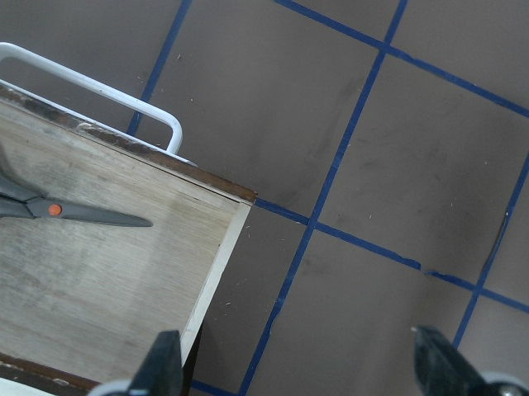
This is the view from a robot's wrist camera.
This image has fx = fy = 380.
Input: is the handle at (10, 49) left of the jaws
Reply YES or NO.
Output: YES
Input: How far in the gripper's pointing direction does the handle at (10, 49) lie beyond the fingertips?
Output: 6.2 inches
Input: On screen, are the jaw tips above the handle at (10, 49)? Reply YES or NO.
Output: NO
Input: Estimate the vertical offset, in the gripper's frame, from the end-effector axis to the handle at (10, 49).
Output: 6.3 inches up
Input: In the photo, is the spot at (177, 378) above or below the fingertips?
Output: below
